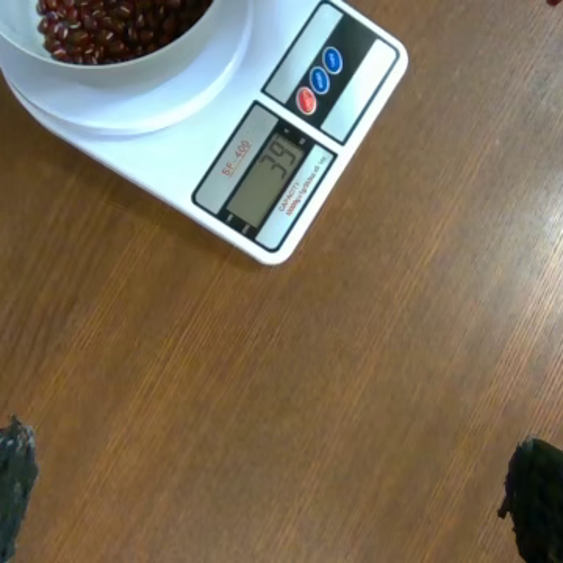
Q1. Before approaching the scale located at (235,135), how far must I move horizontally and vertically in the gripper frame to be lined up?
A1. left by 0.024 m, then up by 0.022 m

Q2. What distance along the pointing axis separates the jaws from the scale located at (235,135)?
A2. 0.215 m

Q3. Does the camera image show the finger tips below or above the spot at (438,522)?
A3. above

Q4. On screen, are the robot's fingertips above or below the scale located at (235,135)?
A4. below

